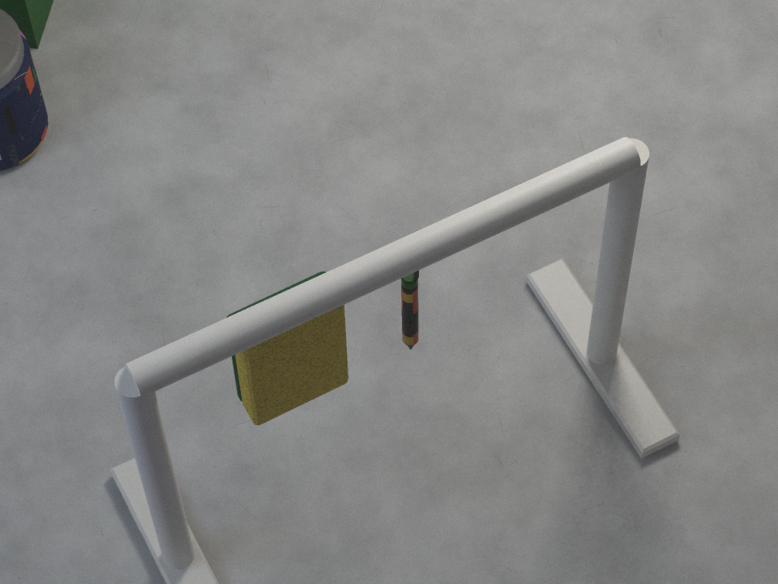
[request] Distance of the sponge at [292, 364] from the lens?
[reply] approx. 1.2 m
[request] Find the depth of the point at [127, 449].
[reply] approx. 1.4 m
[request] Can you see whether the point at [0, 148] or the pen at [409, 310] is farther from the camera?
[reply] the point at [0, 148]
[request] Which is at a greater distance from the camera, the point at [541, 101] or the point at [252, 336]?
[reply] the point at [541, 101]
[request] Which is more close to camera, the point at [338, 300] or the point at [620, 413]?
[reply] the point at [338, 300]
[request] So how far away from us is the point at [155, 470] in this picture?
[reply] approx. 1.2 m
